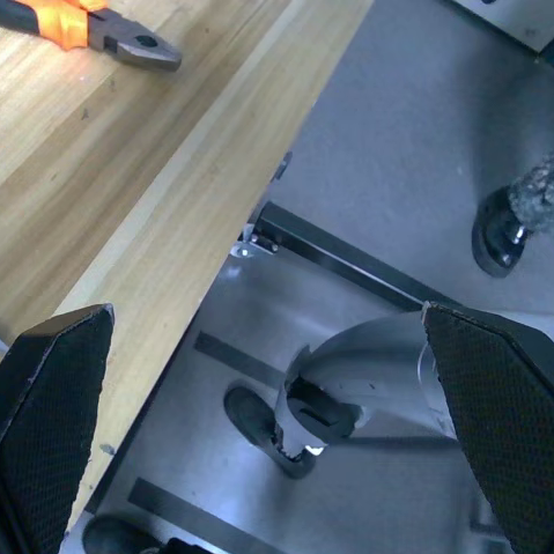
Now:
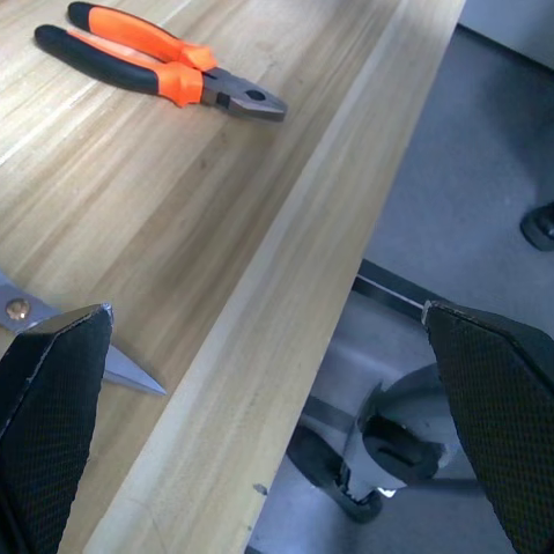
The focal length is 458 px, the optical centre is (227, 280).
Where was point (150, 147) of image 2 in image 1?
[27, 93]
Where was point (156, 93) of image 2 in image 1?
[38, 33]
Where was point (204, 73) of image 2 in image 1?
[90, 14]
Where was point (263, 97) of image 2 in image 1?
[154, 44]
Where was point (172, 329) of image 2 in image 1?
[30, 287]
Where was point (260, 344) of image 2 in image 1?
[125, 304]
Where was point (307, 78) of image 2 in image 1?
[214, 26]
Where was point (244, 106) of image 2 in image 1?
[133, 53]
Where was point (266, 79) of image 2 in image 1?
[168, 25]
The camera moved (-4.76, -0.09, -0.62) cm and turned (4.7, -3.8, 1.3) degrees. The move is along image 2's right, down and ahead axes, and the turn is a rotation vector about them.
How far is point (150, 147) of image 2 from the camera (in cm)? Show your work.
Same point in image 1: (27, 93)
Lens distortion: small
Without the rotation = (27, 93) rotated by (-4.7, 3.8, -1.3) degrees = (64, 144)
Disparity in x = 64 − 150 = -86 px
Pixels from centre = 64 − 227 = -163 px
Depth = (focal length × move right − pixels from centre × move ahead) / disparity = (458 × (-4.76) − (-163) × (-0.62)) / (-86) = (-2180.08 − 101.06) / (-86) = -2281.14 / (-86) = 26.5 cm
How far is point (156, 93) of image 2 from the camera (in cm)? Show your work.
Same point in image 1: (38, 33)
Lens distortion: small
Without the rotation = (38, 33) rotated by (-4.7, 3.8, -1.3) degrees = (74, 88)
Disparity in x = 74 − 156 = -82 px
Pixels from centre = 74 − 227 = -153 px
Depth = (focal length × move right − pixels from centre × move ahead) / disparity = (458 × (-4.76) − (-153) × (-0.62)) / (-82) = (-2180.08 − 94.86) / (-82) = -2274.94 / (-82) = 27.7 cm
